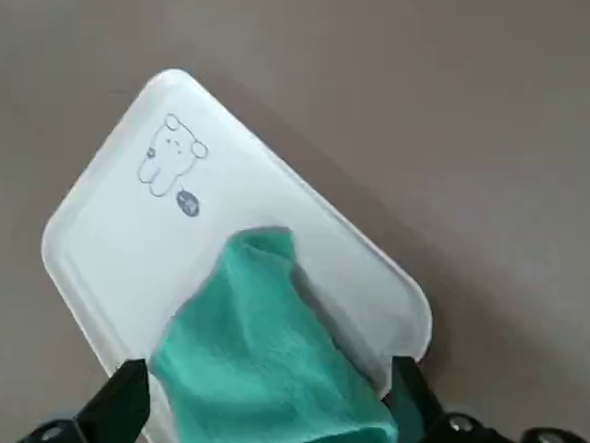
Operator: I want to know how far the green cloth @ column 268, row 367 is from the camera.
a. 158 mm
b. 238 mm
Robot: b. 238 mm
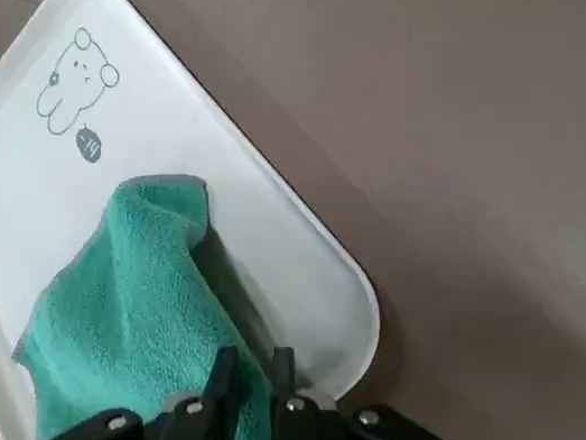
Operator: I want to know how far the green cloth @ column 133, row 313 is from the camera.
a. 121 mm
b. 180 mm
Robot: b. 180 mm
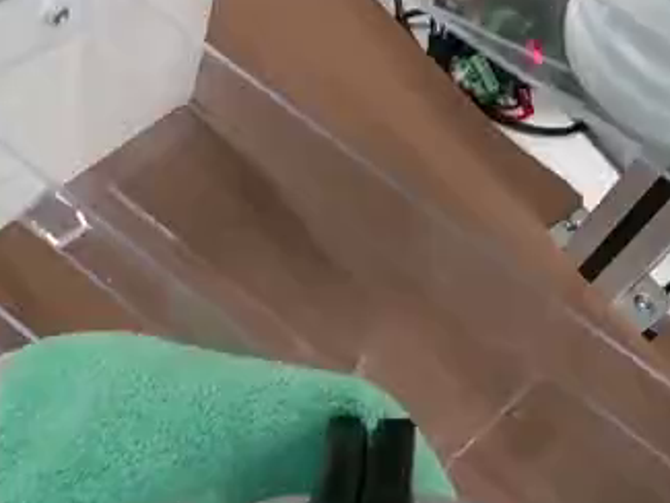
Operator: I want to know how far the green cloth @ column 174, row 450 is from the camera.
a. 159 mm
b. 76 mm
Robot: a. 159 mm
